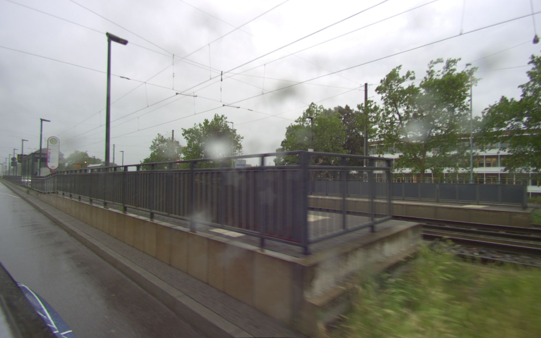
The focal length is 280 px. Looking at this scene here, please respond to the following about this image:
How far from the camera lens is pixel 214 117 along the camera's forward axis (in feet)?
163

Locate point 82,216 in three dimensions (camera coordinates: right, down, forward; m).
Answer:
(-5.28, 1.36, 8.06)

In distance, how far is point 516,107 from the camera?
2035cm

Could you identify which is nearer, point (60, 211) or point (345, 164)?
point (60, 211)

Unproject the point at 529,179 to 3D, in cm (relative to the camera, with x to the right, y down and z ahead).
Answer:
(857, 37, 916)

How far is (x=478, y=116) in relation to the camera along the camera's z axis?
23.8 metres

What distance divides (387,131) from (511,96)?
9.79m

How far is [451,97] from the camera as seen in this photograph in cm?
2263

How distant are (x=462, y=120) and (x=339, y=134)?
12.3 meters

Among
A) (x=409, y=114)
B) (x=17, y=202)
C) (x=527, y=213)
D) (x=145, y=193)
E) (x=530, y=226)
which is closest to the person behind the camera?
(x=145, y=193)

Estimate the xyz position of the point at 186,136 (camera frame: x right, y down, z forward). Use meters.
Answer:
(-14.24, -5.48, 50.27)

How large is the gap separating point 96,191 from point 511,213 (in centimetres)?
1192

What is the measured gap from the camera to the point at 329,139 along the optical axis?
100 ft

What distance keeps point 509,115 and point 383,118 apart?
10057 mm

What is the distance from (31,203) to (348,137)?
110 feet

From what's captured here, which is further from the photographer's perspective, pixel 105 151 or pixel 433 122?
pixel 433 122

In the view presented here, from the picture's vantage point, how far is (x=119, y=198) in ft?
20.4

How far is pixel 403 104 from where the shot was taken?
86.2 ft

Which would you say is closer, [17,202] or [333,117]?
[17,202]

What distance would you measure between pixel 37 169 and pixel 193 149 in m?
27.8

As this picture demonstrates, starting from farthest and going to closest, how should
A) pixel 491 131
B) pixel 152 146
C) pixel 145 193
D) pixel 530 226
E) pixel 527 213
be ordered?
pixel 152 146 > pixel 491 131 > pixel 527 213 > pixel 530 226 > pixel 145 193

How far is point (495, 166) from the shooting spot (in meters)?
65.4

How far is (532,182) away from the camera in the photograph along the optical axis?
10.1m
